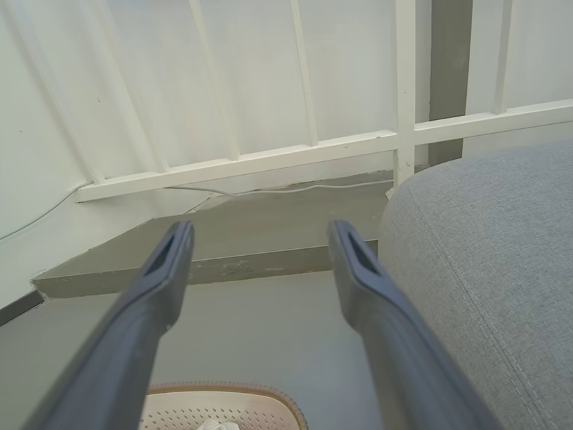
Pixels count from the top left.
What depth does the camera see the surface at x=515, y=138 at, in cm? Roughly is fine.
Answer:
The surface at x=515, y=138 sits about 91 cm away.
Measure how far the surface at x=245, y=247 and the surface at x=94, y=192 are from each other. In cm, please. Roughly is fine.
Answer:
I'd say 42 cm.
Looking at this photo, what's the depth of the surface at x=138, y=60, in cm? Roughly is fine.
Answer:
Close to 83 cm.
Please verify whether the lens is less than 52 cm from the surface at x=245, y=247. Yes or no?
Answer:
no
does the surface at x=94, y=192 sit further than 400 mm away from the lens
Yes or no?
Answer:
yes
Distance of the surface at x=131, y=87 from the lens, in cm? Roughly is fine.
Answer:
Estimated at 69 cm.
